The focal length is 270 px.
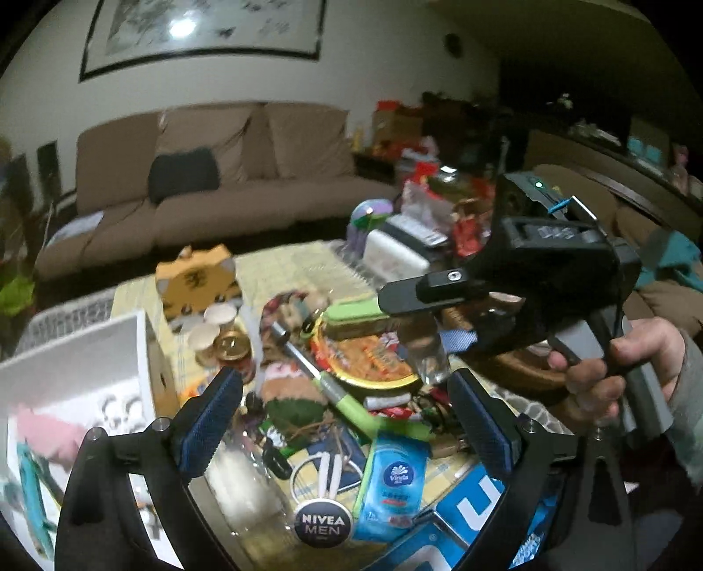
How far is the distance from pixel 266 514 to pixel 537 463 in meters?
0.222

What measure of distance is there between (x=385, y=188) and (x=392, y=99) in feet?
3.945

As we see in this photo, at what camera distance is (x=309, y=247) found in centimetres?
67.4

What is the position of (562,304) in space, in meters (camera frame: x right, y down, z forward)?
(0.139, 0.008, 0.133)

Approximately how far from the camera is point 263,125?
1330 millimetres

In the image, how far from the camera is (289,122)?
136.4 cm

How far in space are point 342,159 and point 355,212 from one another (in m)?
1.138

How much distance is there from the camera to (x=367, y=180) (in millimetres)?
1565

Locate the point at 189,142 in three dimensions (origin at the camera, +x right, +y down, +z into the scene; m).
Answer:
(-0.808, -0.778, 1.076)

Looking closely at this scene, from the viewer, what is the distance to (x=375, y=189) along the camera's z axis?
1.383 metres

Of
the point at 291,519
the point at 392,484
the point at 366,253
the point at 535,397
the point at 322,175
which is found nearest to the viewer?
the point at 291,519

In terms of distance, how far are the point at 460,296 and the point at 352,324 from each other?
214mm

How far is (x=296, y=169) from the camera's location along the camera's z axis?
1.469 metres

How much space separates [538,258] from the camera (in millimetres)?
110

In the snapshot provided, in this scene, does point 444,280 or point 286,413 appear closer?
point 444,280

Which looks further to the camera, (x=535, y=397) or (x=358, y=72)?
(x=358, y=72)

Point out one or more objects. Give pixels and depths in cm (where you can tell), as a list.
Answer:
- white storage box (88,365)
- Nivea tin (323,522): 17.6 cm
- noodle bowl (365,356): 33.0 cm
- white appliance (395,254): 51.5 cm
- blue tissue pack (393,487): 21.7 cm
- tin can (232,351): 30.0 cm

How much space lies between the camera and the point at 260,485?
0.188m
